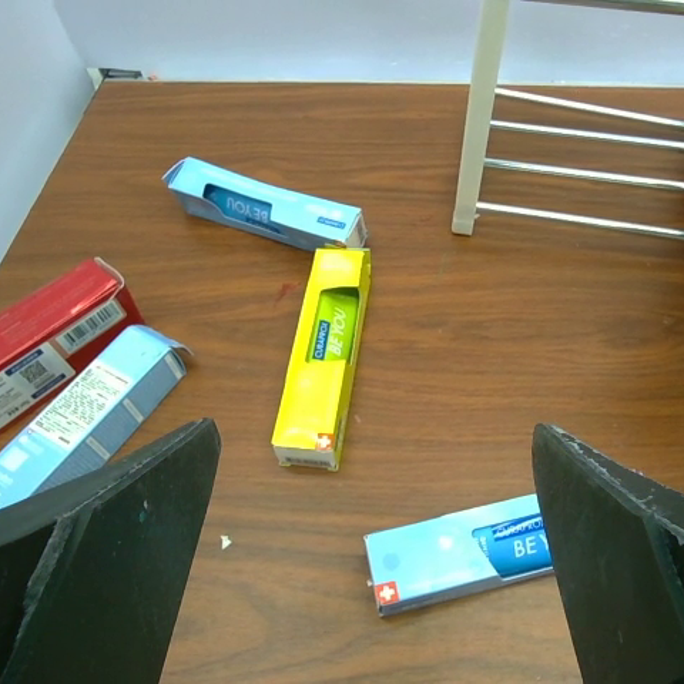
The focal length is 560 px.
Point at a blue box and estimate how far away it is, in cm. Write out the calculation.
Pixel: (304, 221)
Edge pixels: (164, 178), (365, 239)
Apparent span = sqrt((365 - 164)**2 + (239 - 178)**2) = 210 px
Real span ~ 17.3 cm
Depth = focal length * real span / apparent span = 560 * 17.3 / 210 = 46.1 cm
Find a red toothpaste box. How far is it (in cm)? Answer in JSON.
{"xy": [13, 362], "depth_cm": 34.2}
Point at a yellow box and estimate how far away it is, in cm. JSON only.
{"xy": [311, 423], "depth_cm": 33.0}
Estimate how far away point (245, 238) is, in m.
0.464
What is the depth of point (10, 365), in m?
0.342
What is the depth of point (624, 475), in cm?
10.6
